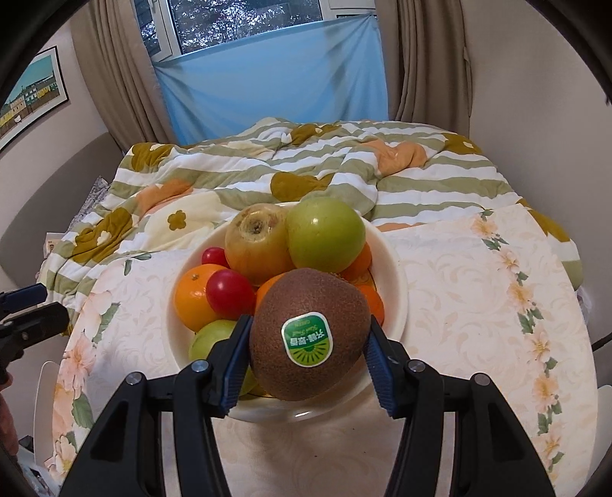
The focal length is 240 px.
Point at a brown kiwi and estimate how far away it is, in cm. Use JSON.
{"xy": [309, 335], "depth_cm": 8.6}
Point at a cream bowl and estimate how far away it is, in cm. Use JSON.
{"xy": [394, 268], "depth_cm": 16.8}
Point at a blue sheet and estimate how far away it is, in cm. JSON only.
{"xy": [275, 80], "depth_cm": 102.4}
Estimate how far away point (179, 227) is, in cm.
61.0
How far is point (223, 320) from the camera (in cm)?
14.3
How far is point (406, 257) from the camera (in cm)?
21.3
